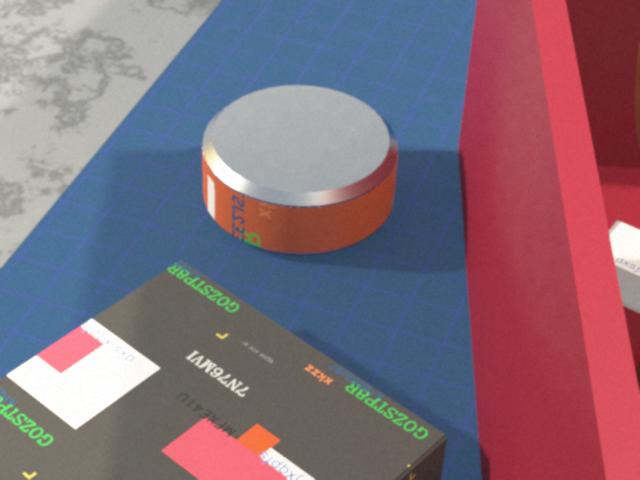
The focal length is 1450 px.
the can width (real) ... 8 centimetres
